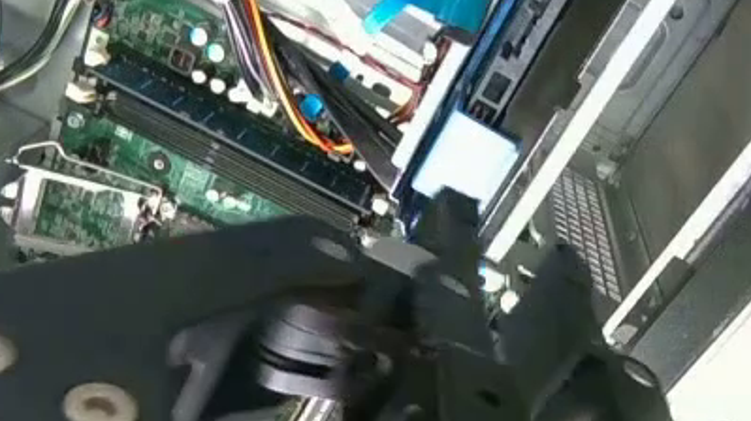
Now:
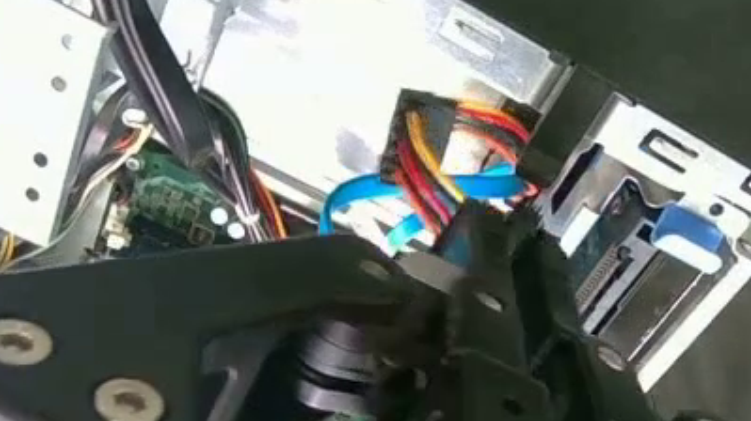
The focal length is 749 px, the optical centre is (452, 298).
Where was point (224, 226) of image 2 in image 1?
[205, 48]
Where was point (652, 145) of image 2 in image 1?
out of view
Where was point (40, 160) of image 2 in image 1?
out of view
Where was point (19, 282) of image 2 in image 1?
on the gripper
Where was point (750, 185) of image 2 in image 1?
out of view
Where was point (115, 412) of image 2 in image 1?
on the gripper
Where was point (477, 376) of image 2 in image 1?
on the gripper
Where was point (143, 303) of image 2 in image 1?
on the gripper
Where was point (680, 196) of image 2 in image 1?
out of view
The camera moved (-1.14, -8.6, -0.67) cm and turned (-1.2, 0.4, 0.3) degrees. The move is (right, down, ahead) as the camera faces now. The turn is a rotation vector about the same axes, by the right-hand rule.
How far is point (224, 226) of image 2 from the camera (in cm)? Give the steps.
In image 1: (205, 48)
Lens distortion: small
Without the rotation = (205, 48) rotated by (1.2, -0.4, -0.3) degrees = (196, 31)
Disparity in y = 31 - 226 = -195 px
Pixels from centre = 31 - 298 = -267 px
Depth = (focal length * move down - pixels from centre * move ahead) / disparity = (749 * (-8.6) - (-267) * (-0.67)) / (-195) = (-6441.4 - 178.89) / (-195) = -6620.29 / (-195) = 34.0 cm
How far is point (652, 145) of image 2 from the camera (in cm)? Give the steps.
In image 1: out of view, so can't triangulate
Depth ~ 15.3 cm
